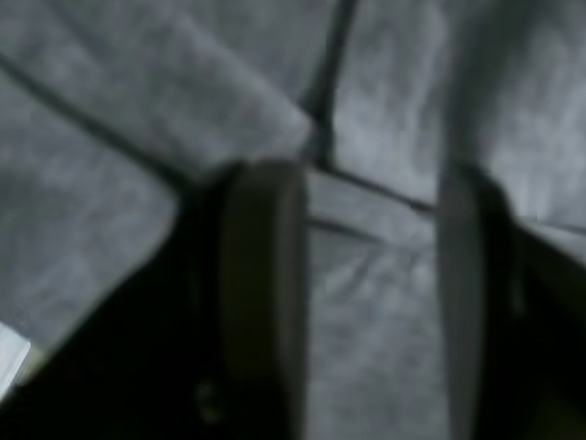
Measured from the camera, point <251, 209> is eighty-nine millimetres away.
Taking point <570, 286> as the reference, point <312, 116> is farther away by ninety-six millimetres.
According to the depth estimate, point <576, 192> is one hundred seventy-seven millimetres from the camera.
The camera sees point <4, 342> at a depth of nine hundred fifty-two millimetres.
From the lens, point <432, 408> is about one hundred eighty-three millimetres away.
